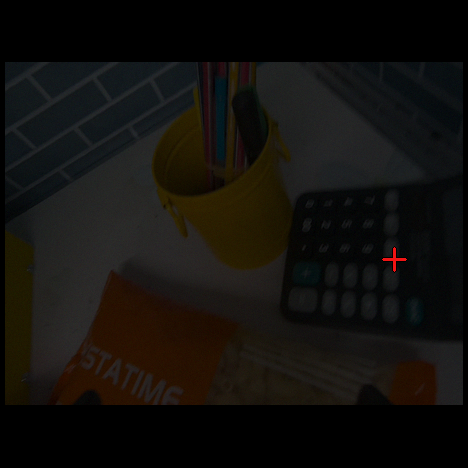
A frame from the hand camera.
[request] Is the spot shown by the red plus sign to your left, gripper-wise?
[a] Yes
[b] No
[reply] b
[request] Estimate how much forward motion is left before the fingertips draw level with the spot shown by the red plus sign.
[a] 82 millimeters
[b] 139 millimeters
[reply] b
